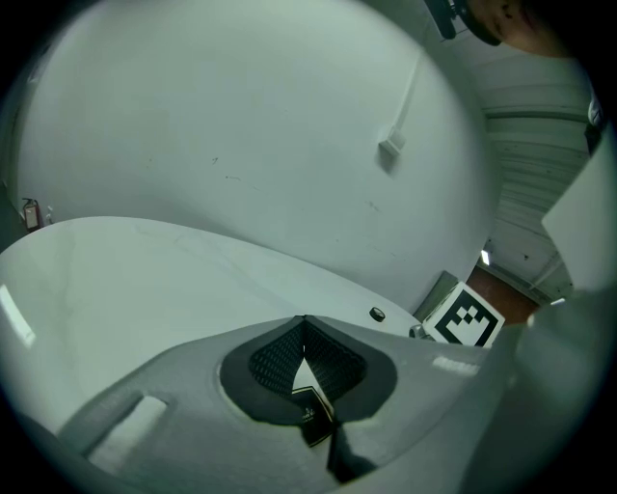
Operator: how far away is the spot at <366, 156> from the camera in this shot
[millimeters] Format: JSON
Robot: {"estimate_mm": 483}
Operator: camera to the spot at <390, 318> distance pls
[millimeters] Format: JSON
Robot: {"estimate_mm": 442}
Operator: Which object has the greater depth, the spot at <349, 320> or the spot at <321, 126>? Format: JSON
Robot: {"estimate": "spot at <321, 126>"}
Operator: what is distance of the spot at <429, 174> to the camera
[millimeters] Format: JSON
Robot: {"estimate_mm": 577}
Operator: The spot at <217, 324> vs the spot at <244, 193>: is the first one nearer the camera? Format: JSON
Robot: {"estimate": true}
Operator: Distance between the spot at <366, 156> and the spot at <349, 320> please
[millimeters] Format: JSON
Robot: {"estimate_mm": 563}
